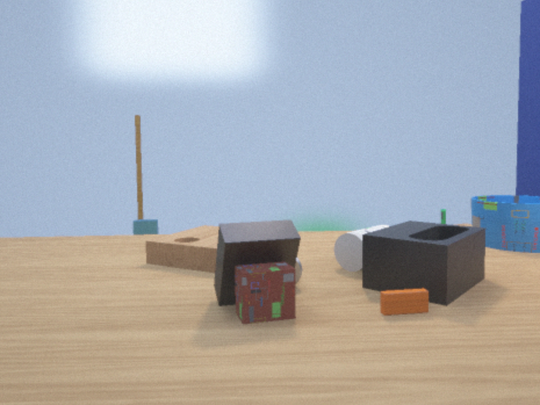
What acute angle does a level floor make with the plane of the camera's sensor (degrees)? approx. 84 degrees
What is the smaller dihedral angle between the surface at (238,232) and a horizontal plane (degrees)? approx. 27 degrees
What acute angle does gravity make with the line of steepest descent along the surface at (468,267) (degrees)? approx. 0 degrees
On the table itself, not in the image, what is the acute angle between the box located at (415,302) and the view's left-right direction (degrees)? approx. 12 degrees
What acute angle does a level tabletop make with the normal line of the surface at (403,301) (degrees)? approx. 0 degrees
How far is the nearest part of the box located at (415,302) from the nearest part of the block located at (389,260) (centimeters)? approx. 3.1 centimetres
